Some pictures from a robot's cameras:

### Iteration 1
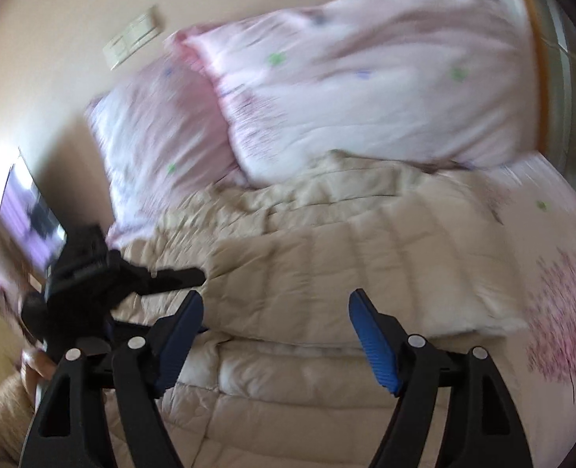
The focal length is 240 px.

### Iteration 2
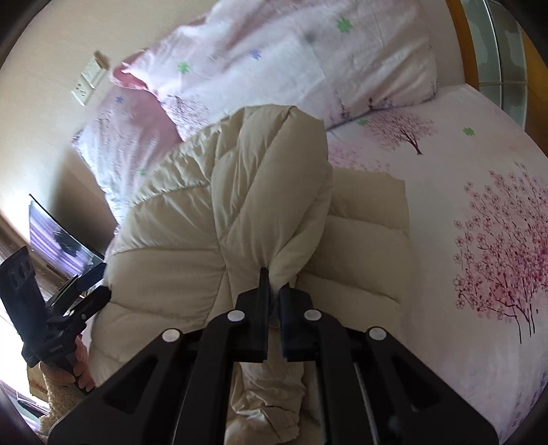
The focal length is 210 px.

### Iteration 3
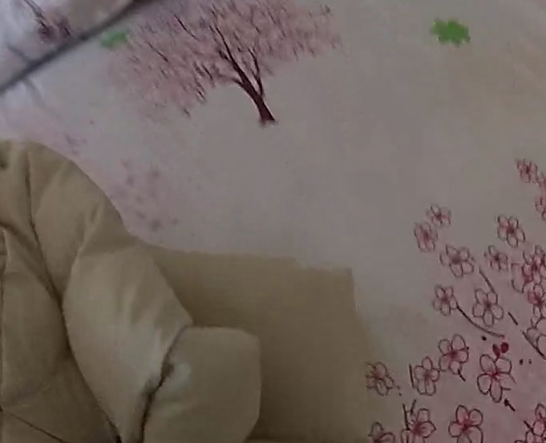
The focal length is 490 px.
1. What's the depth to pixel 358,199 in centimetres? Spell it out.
Eighteen centimetres
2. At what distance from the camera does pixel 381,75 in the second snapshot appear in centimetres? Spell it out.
Twenty-three centimetres
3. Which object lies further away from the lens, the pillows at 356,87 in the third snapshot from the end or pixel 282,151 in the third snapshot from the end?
Pixel 282,151 in the third snapshot from the end
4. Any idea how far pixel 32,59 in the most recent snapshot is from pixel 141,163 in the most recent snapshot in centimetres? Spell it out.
Twelve centimetres
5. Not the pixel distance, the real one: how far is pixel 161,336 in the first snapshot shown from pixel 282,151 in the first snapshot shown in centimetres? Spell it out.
Thirty-five centimetres
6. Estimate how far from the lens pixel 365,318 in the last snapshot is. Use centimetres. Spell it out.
Fifteen centimetres
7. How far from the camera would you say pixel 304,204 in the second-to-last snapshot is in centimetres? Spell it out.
Eleven centimetres
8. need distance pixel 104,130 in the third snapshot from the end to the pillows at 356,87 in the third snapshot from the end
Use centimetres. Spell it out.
Fifty-eight centimetres
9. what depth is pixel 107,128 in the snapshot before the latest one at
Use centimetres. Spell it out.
Thirty-seven centimetres
